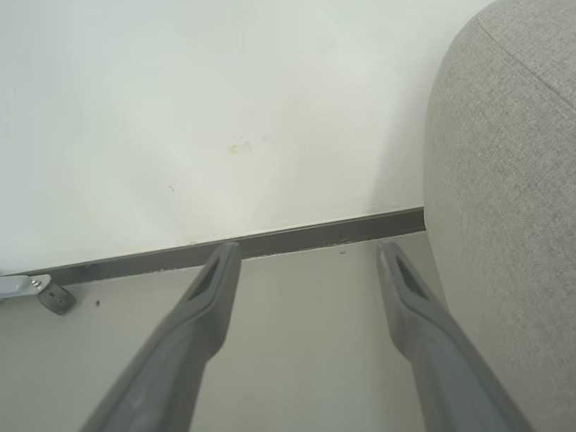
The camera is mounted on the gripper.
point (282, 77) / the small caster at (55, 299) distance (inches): 22.2
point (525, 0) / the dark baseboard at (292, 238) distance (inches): 16.2
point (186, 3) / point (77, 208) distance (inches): 14.7
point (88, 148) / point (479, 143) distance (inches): 19.2
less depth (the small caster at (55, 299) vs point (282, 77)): point (282, 77)
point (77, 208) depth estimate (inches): 22.7
